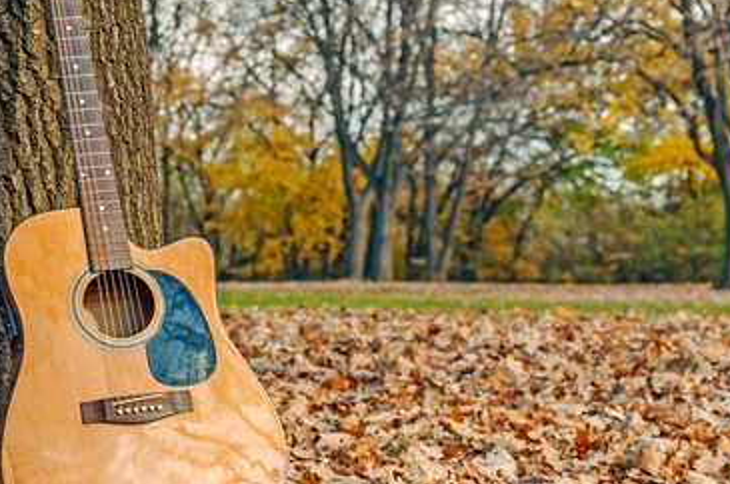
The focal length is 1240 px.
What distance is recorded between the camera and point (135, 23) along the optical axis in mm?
4243

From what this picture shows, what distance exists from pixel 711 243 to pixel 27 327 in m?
26.8

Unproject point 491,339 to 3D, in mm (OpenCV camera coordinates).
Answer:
(837, 645, 8229)

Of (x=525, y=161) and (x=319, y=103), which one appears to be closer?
(x=319, y=103)

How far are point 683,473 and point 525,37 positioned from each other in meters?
17.2

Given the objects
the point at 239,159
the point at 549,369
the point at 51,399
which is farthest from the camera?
the point at 239,159

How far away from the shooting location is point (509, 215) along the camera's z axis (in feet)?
106

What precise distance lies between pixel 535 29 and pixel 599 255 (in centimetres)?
792

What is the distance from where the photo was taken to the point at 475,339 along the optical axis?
8236 mm

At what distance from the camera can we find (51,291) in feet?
11.8

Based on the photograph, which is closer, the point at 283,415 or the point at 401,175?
the point at 283,415

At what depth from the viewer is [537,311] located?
12.2 metres

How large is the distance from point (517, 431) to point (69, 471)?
262cm

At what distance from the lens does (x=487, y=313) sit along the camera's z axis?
11651 millimetres

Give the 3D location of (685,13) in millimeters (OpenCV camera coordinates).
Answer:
(4833, -3458, 18777)

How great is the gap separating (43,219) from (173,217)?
98.8 ft

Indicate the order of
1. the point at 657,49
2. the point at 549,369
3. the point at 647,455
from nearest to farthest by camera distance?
the point at 647,455, the point at 549,369, the point at 657,49

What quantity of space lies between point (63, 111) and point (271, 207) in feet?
88.0

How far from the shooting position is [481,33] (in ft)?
75.5

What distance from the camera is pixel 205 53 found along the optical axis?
27.4m

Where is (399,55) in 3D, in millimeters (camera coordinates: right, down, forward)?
(625, -3439, 22845)

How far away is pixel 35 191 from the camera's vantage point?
389cm

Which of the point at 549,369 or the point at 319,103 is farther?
the point at 319,103
